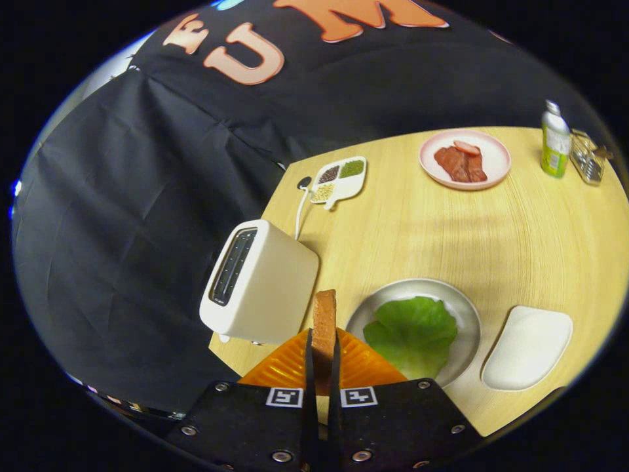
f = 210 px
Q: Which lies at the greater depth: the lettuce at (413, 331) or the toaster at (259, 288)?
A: the toaster
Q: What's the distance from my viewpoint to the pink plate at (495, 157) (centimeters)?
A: 28.8 cm
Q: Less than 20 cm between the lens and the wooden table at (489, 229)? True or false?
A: false
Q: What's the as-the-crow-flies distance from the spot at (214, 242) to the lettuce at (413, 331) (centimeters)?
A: 97.9 cm
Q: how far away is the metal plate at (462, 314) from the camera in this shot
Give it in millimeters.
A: 216 mm
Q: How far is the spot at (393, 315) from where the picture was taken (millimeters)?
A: 269 mm
